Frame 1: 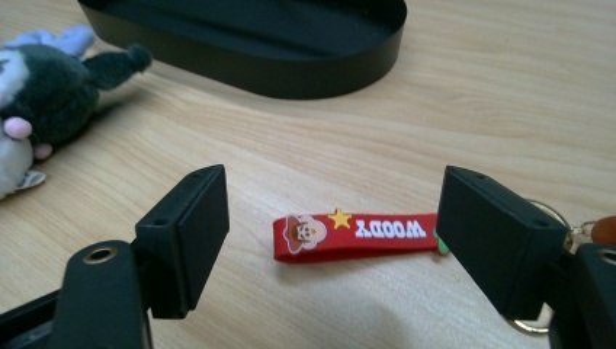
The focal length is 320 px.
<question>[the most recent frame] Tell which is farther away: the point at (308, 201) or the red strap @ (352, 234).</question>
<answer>point at (308, 201)</answer>
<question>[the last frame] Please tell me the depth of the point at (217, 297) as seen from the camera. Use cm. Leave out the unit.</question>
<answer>12.9</answer>
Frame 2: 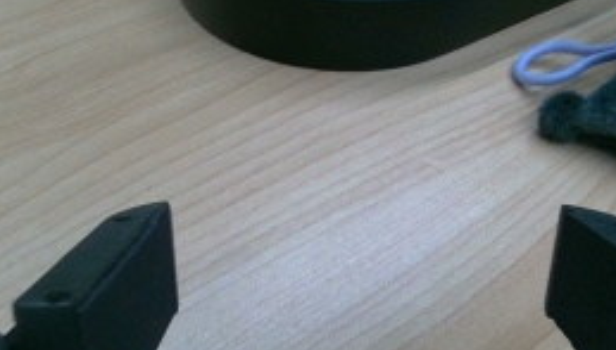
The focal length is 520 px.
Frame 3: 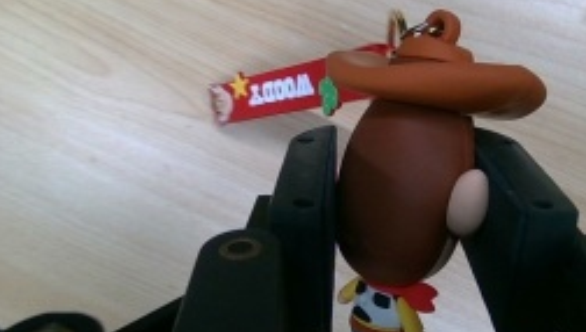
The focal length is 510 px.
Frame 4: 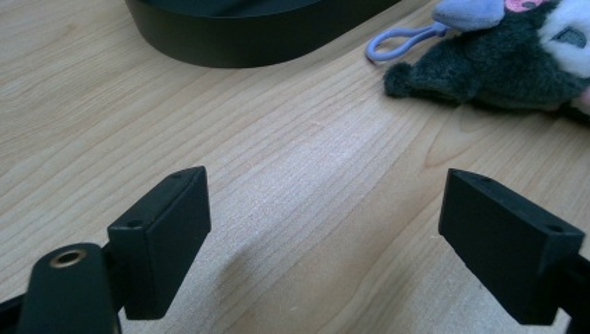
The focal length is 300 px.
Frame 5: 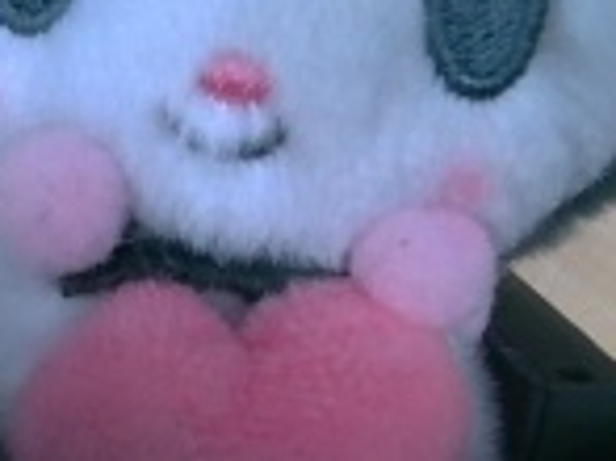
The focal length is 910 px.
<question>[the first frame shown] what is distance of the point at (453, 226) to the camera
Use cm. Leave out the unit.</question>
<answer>9.2</answer>
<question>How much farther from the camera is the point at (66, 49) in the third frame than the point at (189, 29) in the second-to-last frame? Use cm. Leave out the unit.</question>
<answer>8.6</answer>
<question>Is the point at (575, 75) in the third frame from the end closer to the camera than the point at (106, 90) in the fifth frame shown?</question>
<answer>no</answer>
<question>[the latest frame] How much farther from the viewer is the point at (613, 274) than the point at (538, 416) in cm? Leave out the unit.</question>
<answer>13.2</answer>
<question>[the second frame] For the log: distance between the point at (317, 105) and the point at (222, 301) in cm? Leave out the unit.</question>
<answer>8.3</answer>
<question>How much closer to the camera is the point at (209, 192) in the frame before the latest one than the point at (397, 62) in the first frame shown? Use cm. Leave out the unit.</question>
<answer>11.0</answer>
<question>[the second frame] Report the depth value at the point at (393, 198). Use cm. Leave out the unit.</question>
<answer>16.4</answer>
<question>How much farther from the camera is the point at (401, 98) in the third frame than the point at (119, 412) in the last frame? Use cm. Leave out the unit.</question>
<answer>2.5</answer>
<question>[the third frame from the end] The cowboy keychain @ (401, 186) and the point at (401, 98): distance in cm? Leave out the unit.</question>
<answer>1.5</answer>
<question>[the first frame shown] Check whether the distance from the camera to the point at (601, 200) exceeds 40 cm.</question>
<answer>no</answer>
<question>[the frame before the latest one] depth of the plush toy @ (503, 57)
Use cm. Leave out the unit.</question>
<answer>13.0</answer>
